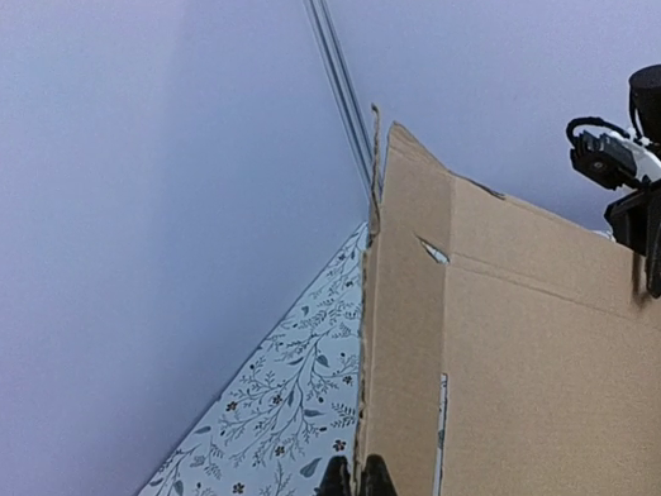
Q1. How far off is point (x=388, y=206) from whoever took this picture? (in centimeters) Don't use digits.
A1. twenty centimetres

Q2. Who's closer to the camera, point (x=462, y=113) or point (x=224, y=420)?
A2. point (x=224, y=420)

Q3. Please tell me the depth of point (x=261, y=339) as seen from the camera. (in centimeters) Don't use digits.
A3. seventy-one centimetres

